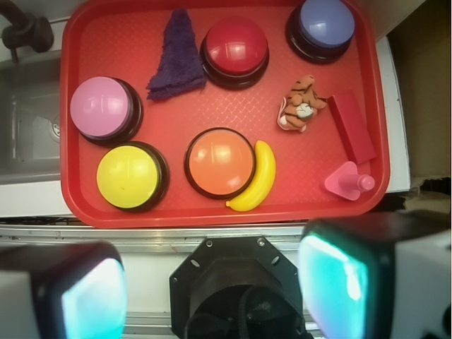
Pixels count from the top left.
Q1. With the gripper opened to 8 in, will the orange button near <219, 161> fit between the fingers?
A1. Yep

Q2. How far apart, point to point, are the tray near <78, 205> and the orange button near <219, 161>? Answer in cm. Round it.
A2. Around 19 cm

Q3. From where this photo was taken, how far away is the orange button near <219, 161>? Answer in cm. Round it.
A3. Around 26 cm

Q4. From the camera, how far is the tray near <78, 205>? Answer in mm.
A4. Around 286 mm

